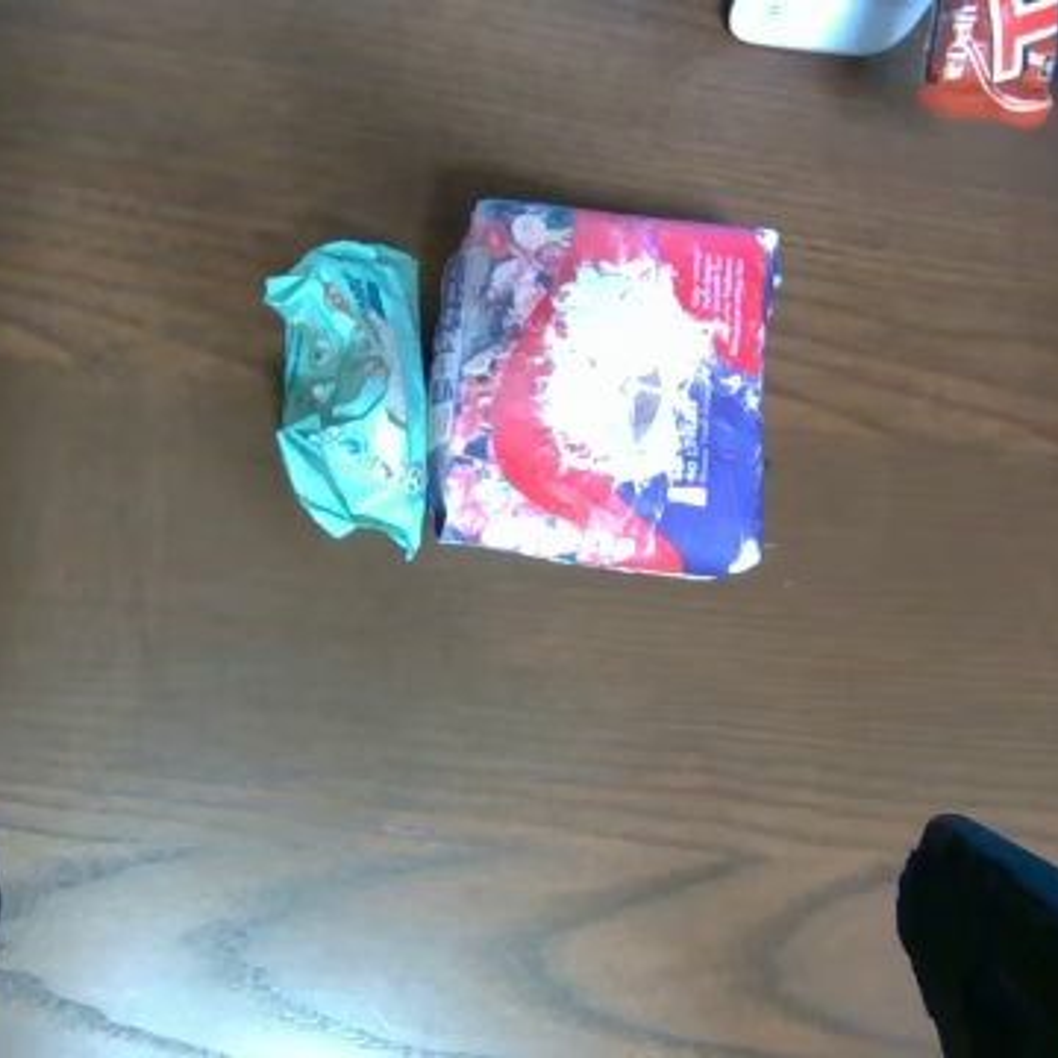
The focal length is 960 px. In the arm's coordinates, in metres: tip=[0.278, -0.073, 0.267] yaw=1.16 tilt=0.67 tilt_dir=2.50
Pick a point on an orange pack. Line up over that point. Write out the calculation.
Orange pack: pixel (985, 98)
Going straight down, the gripper lands at: (310, 753)
Gap right in the picture ≈ 0.262 m
Gap up in the picture ≈ 0.263 m
Picture right, in the arm's axes = (cos(yaw), sin(yaw)) = (cos(1.16), sin(1.16)) = (0.399, 0.917)
Picture up, in the arm's axes = (-sin(yaw), cos(yaw)) = (-0.917, 0.399)
Move = gap right × picture right + gap up × picture up = 0.262 × (0.399, 0.917) + 0.263 × (-0.917, 0.399) = (-0.137, 0.345) m
Target = tip + move = (0.278, -0.073) + (-0.137, 0.345) = (0.141, 0.272) m
Length of the move = √((-0.137)² + 0.345²) = 0.371 m
Lined up to begin with (within 0.02 m)? 0.371 ≥ 0.02, so no
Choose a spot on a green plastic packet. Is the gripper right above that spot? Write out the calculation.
Green plastic packet: pixel (354, 436)
Going straight down, the gripper lands at: (310, 753)
Gap right in the picture ≈ 0.010 m
Gap up in the picture ≈ 0.114 m
Picture right, in the arm's axes = (cos(yaw), sin(yaw)) = (cos(1.16), sin(1.16)) = (0.399, 0.917)
Picture up, in the arm's axes = (-sin(yaw), cos(yaw)) = (-0.917, 0.399)
Move = gap right × picture right + gap up × picture up = 0.010 × (0.399, 0.917) + 0.114 × (-0.917, 0.399) = (-0.101, 0.055) m
Target = tip + move = (0.278, -0.073) + (-0.101, 0.055) = (0.177, -0.018) m
Length of the move = √((-0.101)² + 0.055²) = 0.115 m
Lined up (within 0.02 m)? 0.115 ≥ 0.02, so no
